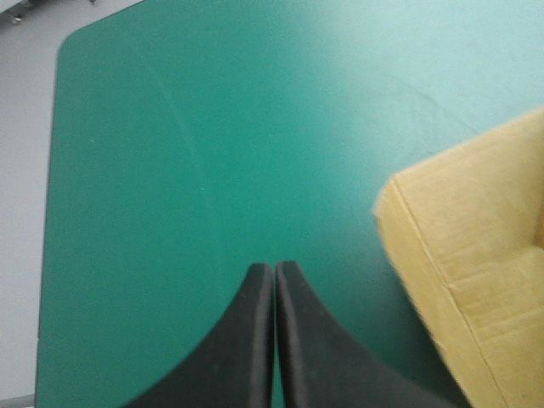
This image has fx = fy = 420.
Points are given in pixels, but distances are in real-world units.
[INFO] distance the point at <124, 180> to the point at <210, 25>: 190 millimeters
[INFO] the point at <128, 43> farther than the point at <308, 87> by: 111 millimeters
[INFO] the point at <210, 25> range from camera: 458 millimeters
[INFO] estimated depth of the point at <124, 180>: 428 millimeters
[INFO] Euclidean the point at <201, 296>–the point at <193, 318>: 19 millimeters
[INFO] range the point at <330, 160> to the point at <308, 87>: 77 millimeters
